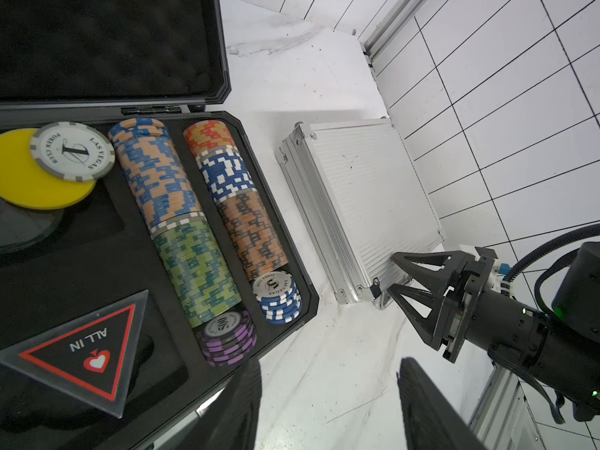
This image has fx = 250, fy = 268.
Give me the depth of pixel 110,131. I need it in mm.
191 mm
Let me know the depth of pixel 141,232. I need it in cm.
19.3 cm
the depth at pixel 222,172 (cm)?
22.1 cm
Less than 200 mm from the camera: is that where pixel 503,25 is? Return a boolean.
False
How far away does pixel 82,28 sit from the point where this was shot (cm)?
19.1 cm
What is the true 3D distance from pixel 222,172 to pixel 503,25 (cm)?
52.1 cm
